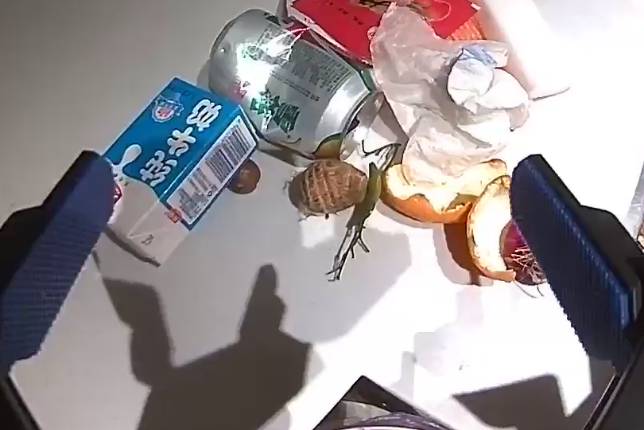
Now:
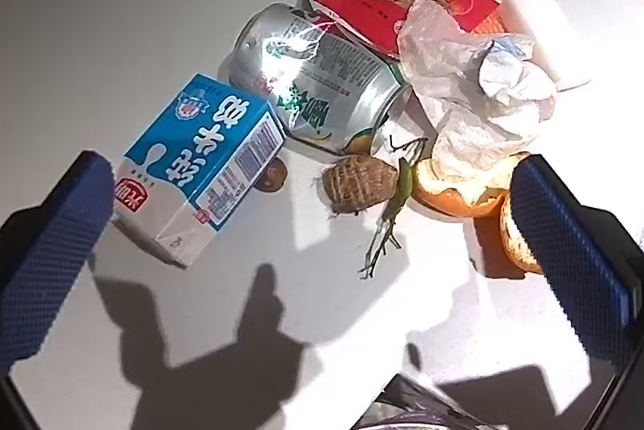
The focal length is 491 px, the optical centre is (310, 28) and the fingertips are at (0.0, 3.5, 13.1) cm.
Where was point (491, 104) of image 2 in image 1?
[460, 112]
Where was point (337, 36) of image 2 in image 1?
[309, 42]
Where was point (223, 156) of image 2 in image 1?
[194, 157]
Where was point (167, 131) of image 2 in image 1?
[143, 133]
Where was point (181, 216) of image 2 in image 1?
[153, 214]
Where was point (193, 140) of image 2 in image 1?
[167, 142]
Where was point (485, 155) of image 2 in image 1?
[455, 162]
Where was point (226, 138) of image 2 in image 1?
[198, 141]
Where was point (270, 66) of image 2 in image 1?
[245, 71]
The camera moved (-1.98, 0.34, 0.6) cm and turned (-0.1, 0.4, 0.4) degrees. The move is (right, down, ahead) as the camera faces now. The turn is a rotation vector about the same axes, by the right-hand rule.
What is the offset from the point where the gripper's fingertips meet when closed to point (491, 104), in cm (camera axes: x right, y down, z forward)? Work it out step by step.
In image 1: (460, 112)
Lens distortion: too large to triangulate
Depth by eye ~ 27.9 cm
Right of the camera ~ 10.9 cm
Down from the camera ~ 4.6 cm
Offset = (right, down, depth) - fingertips = (10.9, 4.6, 27.9) - (0.0, 3.5, 13.1) = (10.9, 1.1, 14.8) cm
Between the fingers? no
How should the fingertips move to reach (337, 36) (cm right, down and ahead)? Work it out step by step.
In image 1: (309, 42)
Lens distortion: small
Corrected for the turn = (309, 42) rotated by (0.1, -0.4, -0.4) degrees = (306, 41)
Parallax in x = 306 - 337 = -31 px
Pixels from centre = 306 - 310 = -4 px
Depth = (focal length * move right - pixels from centre * move ahead) / parallax = (491 * (-1.98) - (-4) * 0.6) / (-31) = (-972.18 - (-2.4)) / (-31) = -969.78 / (-31) = 31.3 cm
Right of the camera = (x - centre x) * depth / focal length = (337 - 310) * 31.3 / 491 = 1.7 cm
Down from the camera = (y - centre y) * depth / focal length = (36 - 28) * 31.3 / 491 = 0.5 cm
Offset = (right, down, depth) - fingertips = (1.7, 0.5, 31.3) - (0.0, 3.5, 13.1) = (1.7, -3.0, 18.2) cm
Between the fingers? no
